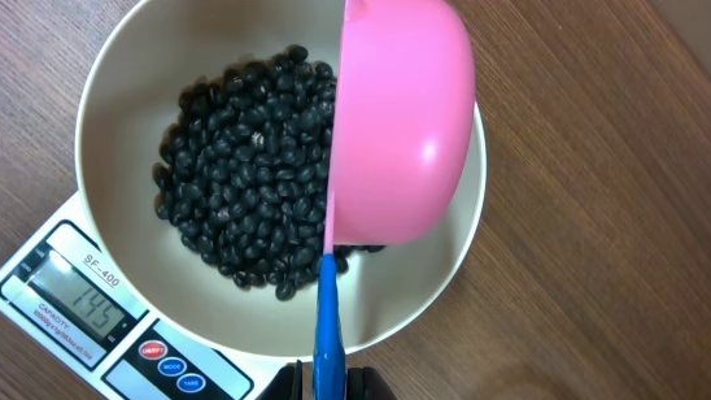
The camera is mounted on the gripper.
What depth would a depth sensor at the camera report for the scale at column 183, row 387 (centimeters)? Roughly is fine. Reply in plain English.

The range from the camera to the scale at column 183, row 387 is 24 cm.

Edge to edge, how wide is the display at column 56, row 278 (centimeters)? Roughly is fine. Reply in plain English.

To fit around the display at column 56, row 278, the fingers should spread 2 cm.

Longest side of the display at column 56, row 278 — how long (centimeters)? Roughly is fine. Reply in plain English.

Along its longest axis, the display at column 56, row 278 measures 5 cm.

